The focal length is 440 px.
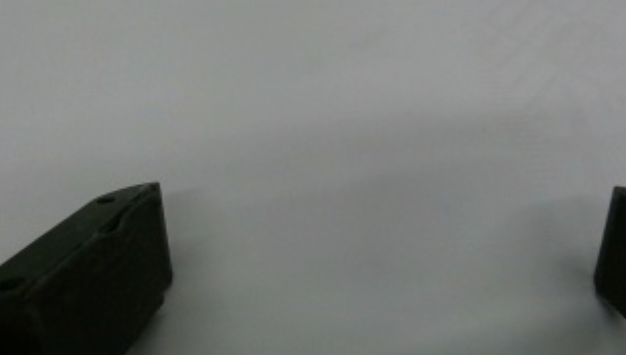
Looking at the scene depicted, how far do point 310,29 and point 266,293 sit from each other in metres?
0.090

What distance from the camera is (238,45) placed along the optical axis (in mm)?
151

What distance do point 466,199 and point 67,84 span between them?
0.133m

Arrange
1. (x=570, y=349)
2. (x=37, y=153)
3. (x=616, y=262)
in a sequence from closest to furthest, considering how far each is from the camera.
1. (x=616, y=262)
2. (x=570, y=349)
3. (x=37, y=153)

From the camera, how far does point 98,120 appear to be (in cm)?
14.3

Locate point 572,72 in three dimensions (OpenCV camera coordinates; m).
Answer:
(0.089, -0.036, 0.145)

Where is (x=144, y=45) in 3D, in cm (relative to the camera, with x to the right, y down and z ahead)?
(-5.7, -4.5, 15.3)

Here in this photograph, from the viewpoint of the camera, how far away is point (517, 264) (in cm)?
12.2

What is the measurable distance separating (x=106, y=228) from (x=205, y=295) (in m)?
0.053

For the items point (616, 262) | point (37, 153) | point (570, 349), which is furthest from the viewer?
point (37, 153)

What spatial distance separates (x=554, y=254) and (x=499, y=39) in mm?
76

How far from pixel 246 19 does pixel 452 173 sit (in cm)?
8.9

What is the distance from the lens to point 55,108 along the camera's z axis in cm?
14.5

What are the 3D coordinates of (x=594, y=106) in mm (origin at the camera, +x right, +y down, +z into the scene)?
(93, -24, 140)

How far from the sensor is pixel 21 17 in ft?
0.521

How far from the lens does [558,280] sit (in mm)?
120

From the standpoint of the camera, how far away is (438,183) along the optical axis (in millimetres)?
132

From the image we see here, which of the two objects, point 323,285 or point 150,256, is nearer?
point 150,256

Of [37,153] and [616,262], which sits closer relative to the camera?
[616,262]

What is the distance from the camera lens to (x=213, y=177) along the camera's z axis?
0.443 ft

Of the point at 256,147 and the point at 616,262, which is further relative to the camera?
the point at 256,147

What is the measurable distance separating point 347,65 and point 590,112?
3.22 inches

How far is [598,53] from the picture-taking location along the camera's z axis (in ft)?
0.483
